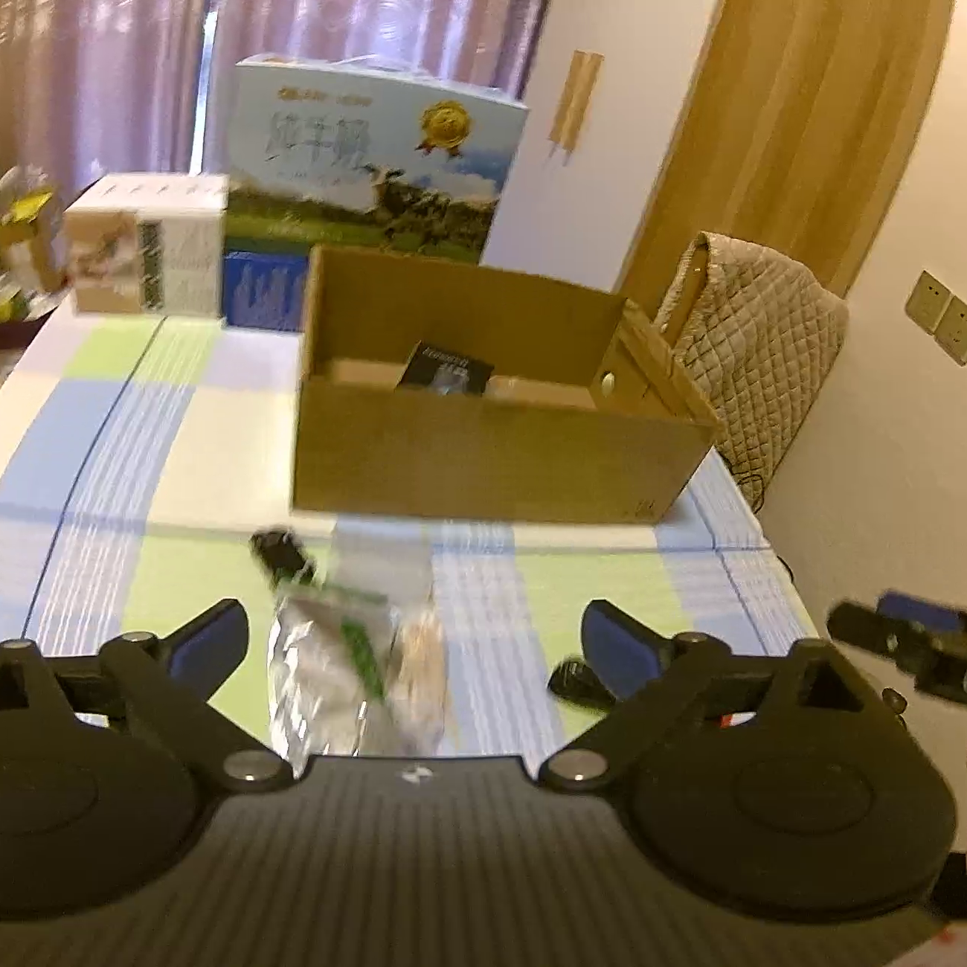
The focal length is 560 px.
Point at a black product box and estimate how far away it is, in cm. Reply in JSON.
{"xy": [448, 367], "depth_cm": 52.4}
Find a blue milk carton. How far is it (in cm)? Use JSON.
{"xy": [373, 157], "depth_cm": 46.2}
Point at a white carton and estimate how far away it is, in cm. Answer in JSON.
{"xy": [149, 250], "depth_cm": 50.5}
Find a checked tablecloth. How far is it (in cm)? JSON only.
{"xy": [90, 477], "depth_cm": 39.8}
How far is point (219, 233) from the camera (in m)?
0.51
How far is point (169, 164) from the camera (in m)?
1.28
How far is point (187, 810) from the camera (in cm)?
4.9
